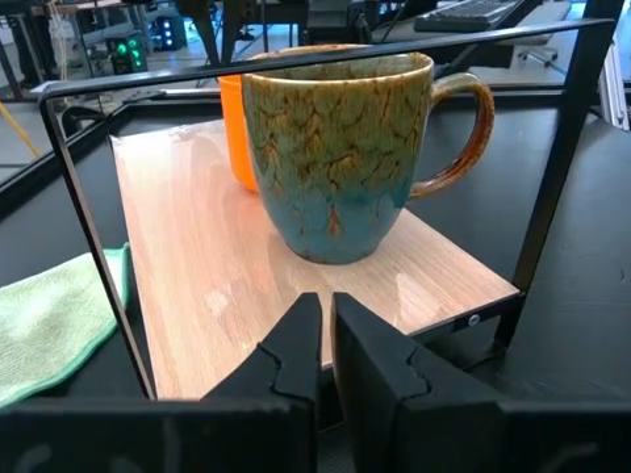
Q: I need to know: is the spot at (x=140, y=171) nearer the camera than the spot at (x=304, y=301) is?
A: no
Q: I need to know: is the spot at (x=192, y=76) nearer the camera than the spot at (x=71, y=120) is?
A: yes
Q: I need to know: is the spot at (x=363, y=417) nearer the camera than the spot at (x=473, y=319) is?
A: yes
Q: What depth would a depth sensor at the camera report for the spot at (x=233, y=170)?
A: roughly 37.3 cm
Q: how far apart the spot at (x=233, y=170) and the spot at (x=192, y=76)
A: roughly 25.8 cm
